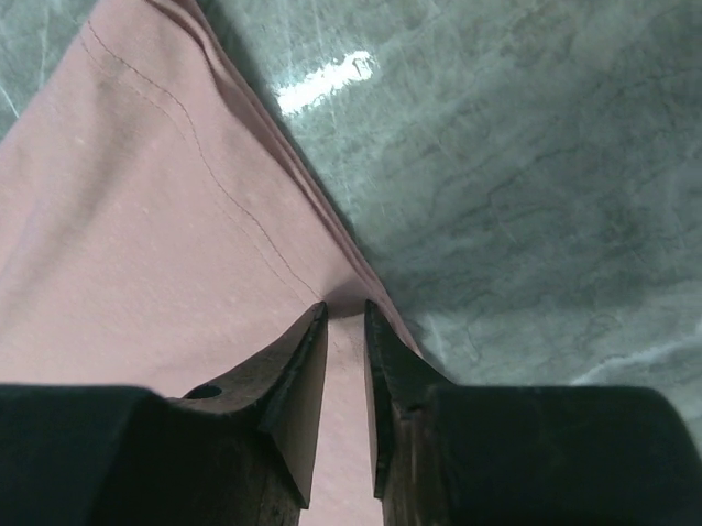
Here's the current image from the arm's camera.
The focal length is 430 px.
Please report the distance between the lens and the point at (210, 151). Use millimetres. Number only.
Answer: 137
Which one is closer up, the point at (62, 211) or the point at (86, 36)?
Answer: point at (86, 36)
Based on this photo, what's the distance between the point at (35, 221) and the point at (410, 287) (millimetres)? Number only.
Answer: 146
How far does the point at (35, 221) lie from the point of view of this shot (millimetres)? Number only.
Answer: 168
